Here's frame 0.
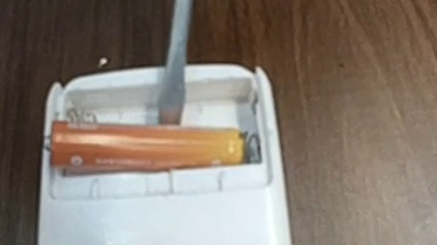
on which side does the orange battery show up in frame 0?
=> left
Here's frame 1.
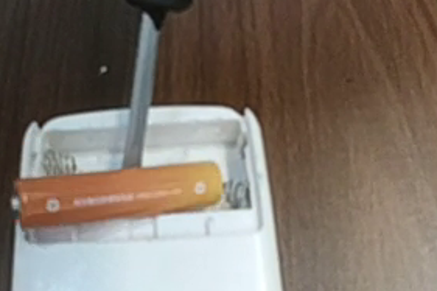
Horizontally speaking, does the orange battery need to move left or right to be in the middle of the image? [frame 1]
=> right
